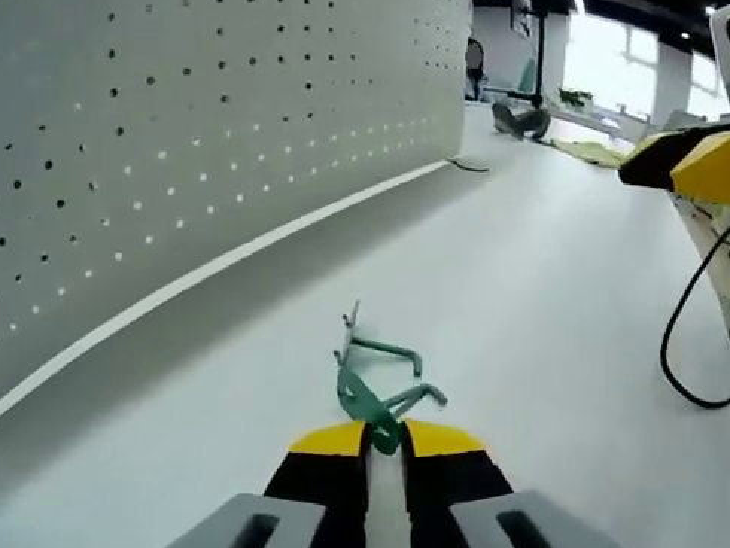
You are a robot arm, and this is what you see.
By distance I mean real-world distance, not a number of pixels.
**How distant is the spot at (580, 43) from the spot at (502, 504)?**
607.4cm.

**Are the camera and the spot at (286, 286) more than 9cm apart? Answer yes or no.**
Yes.

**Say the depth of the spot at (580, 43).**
320.7cm.

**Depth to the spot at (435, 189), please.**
36.1cm.

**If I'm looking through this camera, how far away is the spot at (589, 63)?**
329.1cm.

